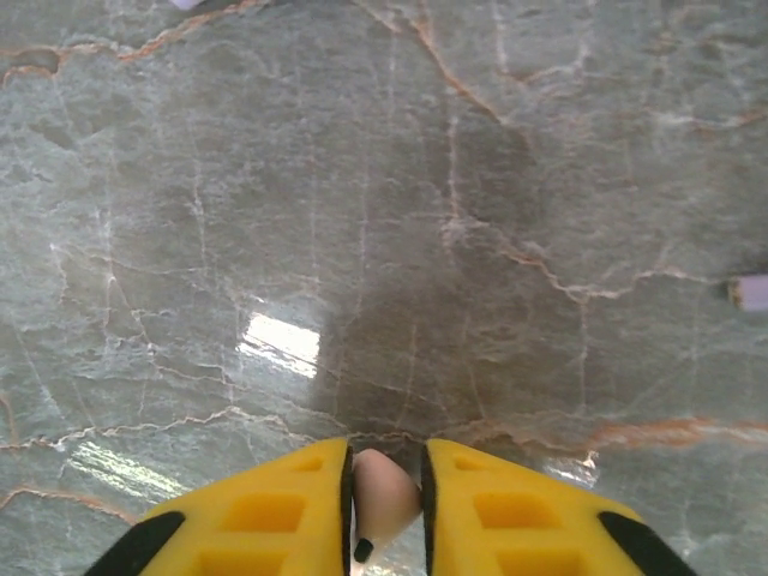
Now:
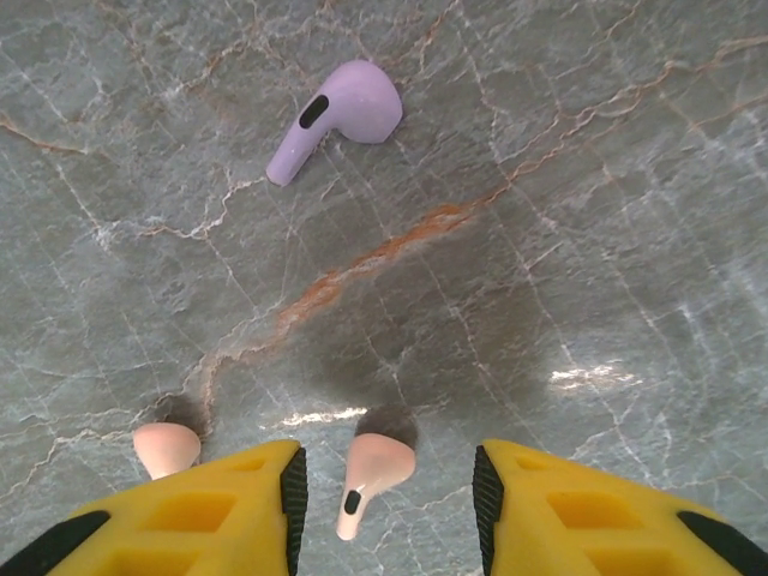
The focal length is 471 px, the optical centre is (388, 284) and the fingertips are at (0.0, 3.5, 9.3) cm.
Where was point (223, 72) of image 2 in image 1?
[755, 135]
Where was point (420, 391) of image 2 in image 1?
out of view
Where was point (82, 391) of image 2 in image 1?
[299, 376]
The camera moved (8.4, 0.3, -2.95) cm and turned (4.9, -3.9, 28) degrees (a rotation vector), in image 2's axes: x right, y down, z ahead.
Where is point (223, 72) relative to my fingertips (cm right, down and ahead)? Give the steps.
In image 1: (755, 135)
Lens distortion: small
Corrected for the turn = (755, 135) rotated by (-4.9, 3.9, -28) degrees = (685, 8)
Disparity in x = 685 - 223 = 462 px
Pixels from centre = 685 - 388 = 297 px
Depth = (focal length * move right - pixels from centre * move ahead) / disparity = (471 * 8.4 - 297 * (-2.95)) / 462 = (3956.4 - (-876.15)) / 462 = 4832.55 / 462 = 10.5 cm
Right of the camera = (x - centre x) * depth / focal length = (223 - 388) * 10.5 / 471 = -3.7 cm
Down from the camera = (y - centre y) * depth / focal length = (72 - 284) * 10.5 / 471 = -4.7 cm
Offset = (right, down, depth) - fingertips = (-3.7, -4.7, 10.5) - (0.0, 3.5, 9.3) = (-3.7, -8.2, 1.2) cm
Between the fingers? no
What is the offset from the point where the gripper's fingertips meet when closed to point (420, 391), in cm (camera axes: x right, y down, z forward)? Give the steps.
In image 1: out of view, so can't triangulate
Depth ≈ 11.4 cm
Right of the camera = (x - centre x) * depth / focal length = (420 - 388) * 11.4 / 471 = 0.8 cm
Down from the camera = (y - centre y) * depth / focal length = (391 - 284) * 11.4 / 471 = 2.6 cm
Offset = (right, down, depth) - fingertips = (0.8, 2.6, 11.4) - (0.0, 3.5, 9.3) = (0.8, -0.9, 2.1) cm
Between the fingers? no
